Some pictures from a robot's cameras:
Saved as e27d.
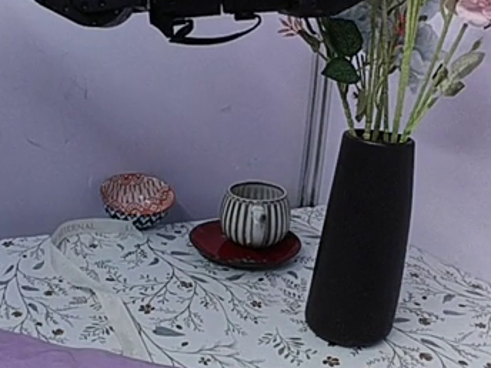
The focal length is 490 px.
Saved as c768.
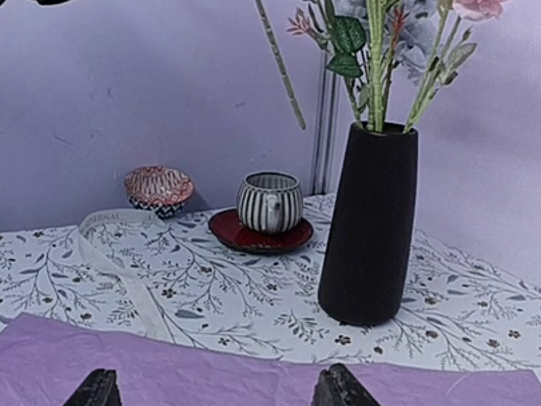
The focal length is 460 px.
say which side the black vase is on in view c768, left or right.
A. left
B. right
B.
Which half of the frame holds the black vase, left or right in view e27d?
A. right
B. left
A.
